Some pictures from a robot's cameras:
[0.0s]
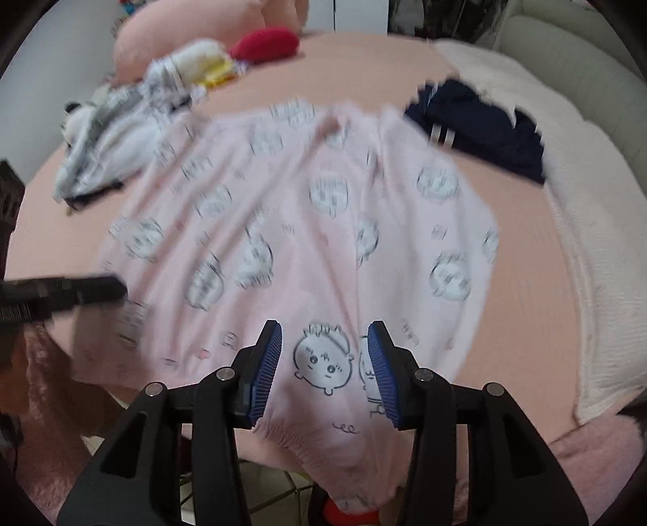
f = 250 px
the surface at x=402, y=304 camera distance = 18.2 cm
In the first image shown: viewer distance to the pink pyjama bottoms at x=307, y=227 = 21.8 cm
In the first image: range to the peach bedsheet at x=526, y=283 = 18.3 cm
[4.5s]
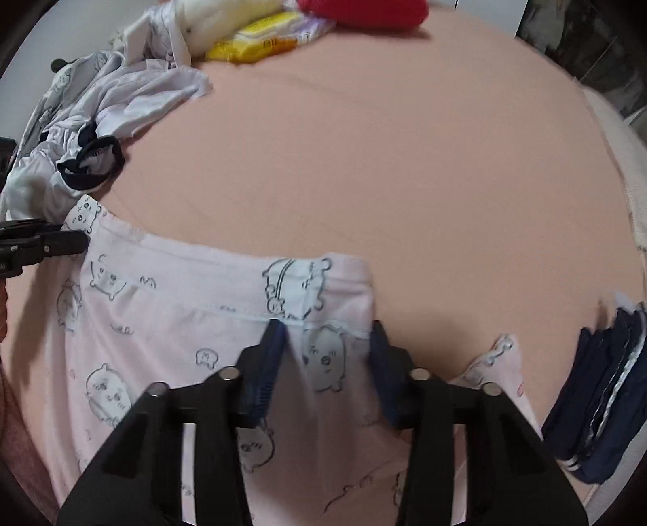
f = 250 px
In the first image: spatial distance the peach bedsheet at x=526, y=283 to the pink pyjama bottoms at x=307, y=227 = 21.9 cm
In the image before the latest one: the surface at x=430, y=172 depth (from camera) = 24.9 cm
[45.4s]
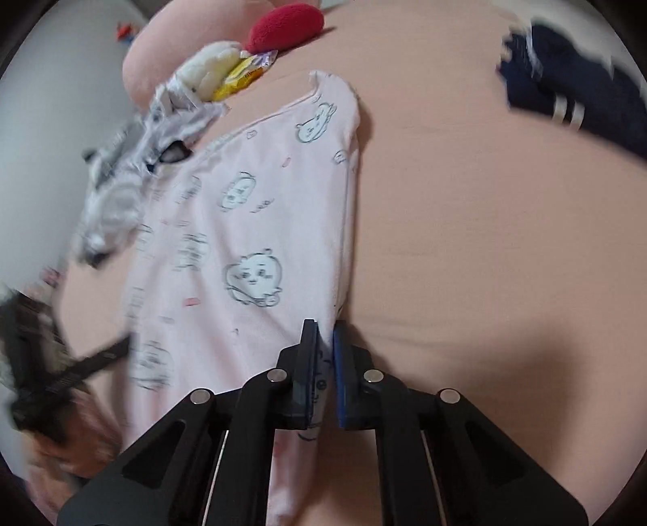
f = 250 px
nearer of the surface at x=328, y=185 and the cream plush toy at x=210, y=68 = The surface at x=328, y=185
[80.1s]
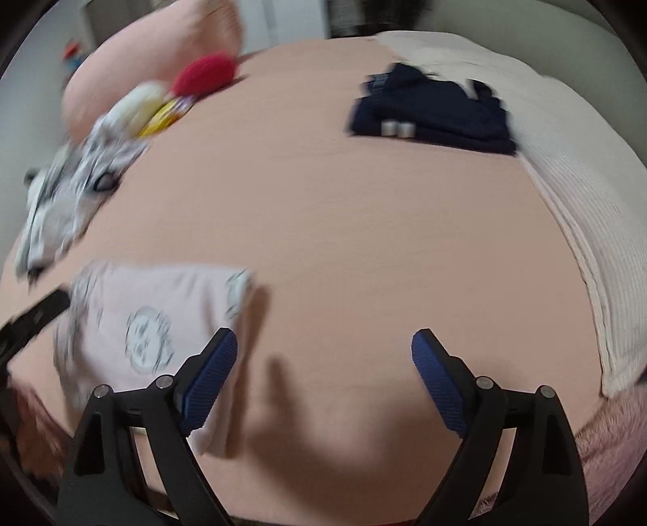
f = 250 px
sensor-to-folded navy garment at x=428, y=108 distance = 24.1 cm
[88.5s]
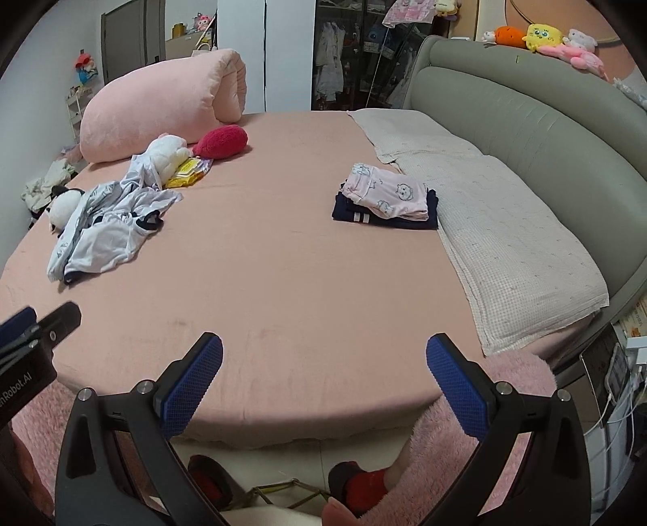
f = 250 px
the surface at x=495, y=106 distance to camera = 62.3 cm
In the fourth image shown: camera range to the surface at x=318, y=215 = 21.6 cm
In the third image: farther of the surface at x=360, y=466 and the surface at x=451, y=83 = The surface at x=451, y=83
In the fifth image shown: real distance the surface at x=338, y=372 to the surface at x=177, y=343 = 22.8 cm
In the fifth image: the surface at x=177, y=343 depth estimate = 30.3 cm
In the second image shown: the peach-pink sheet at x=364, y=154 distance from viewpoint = 12.6 cm
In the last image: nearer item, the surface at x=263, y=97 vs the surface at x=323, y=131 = The surface at x=323, y=131
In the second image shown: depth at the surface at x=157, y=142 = 14.5 cm
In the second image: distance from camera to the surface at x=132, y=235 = 11.8 cm
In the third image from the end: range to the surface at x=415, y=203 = 12.8 cm
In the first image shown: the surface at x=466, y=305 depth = 18.0 cm
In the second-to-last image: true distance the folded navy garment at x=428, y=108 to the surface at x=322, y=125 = 14.2 cm
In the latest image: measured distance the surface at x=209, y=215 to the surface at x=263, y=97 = 171.9 cm
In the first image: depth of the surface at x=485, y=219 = 21.8 cm
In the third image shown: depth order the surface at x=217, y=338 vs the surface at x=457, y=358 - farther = The surface at x=217, y=338
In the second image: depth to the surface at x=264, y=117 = 14.2 cm
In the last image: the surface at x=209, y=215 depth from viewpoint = 50.3 cm
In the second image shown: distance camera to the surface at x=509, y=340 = 9.2 cm
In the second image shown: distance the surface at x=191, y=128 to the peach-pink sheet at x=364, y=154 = 13.0 cm
